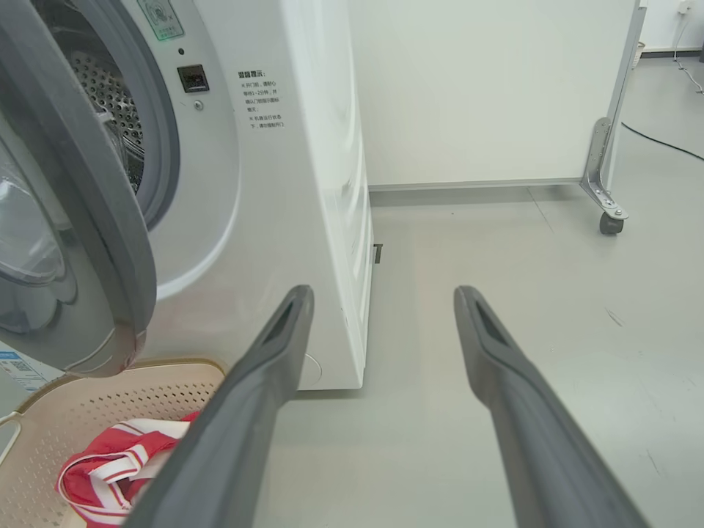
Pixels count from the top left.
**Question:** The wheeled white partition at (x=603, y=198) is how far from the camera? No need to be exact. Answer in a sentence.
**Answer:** The wheeled white partition at (x=603, y=198) has a depth from the camera of 32 in.

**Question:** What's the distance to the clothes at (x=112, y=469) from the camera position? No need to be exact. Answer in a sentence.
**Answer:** From the look of it, the clothes at (x=112, y=469) are 14 in from the camera.

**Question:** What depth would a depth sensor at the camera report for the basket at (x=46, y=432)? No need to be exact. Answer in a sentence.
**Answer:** Seen from the camera, the basket at (x=46, y=432) lies at a depth of 17 in.

